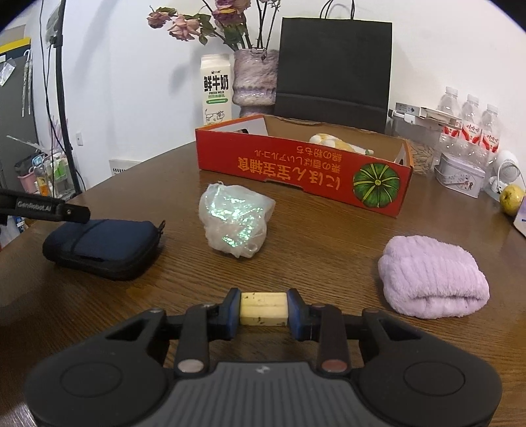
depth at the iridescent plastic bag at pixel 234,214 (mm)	180
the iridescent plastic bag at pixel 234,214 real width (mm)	56
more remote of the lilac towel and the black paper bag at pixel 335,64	black paper bag
